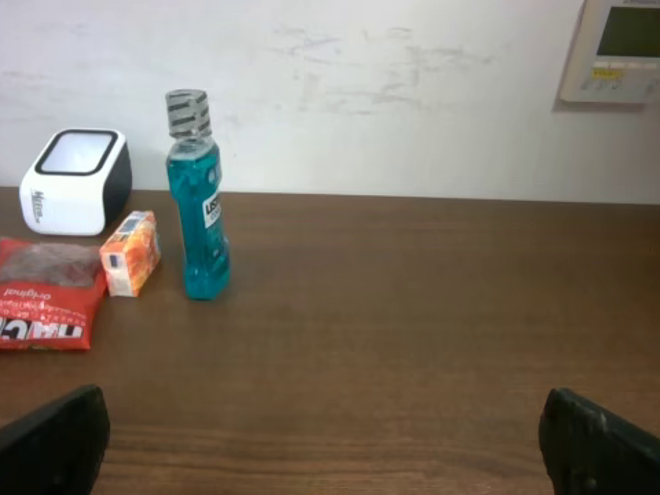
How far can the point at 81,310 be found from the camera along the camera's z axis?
13.72 inches

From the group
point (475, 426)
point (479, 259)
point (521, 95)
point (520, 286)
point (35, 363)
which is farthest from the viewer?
point (521, 95)

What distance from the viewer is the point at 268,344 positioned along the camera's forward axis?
359 mm

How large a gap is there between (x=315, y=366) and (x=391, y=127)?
1.191 feet

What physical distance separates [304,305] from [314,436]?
5.46 inches

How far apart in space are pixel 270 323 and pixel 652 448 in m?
0.331

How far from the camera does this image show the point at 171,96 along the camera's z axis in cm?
33.5

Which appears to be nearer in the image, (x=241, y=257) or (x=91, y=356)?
(x=91, y=356)

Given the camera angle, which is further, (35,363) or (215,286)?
(215,286)

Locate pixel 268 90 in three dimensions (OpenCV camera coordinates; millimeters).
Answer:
(-77, -198, 558)

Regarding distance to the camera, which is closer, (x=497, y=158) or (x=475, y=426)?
(x=475, y=426)

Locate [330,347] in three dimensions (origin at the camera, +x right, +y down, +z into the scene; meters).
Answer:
(0.000, 0.080, 0.359)

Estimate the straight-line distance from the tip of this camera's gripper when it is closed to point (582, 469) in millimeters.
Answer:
50

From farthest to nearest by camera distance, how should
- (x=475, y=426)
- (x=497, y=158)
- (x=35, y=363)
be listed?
(x=497, y=158)
(x=35, y=363)
(x=475, y=426)

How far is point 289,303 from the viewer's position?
1.341ft

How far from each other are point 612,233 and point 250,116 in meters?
0.489

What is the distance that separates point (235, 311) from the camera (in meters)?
0.392

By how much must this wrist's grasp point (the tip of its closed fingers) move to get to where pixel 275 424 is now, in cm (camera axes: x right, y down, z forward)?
(-3.4, 8.1, 19.6)

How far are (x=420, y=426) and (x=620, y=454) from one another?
24.2cm

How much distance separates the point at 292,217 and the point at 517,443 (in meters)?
0.361

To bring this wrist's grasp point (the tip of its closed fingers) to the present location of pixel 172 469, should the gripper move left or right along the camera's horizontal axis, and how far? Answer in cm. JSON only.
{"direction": "left", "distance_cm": 9.1}

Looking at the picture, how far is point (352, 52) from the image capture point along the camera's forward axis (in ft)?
1.765

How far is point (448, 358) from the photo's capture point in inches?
14.00

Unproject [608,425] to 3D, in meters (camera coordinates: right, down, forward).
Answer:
(0.047, 0.030, 0.076)

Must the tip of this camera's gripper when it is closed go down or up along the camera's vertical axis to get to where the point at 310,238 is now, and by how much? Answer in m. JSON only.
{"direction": "up", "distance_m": 0.045}

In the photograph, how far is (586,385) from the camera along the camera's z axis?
337 millimetres

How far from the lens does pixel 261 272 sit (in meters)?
0.451
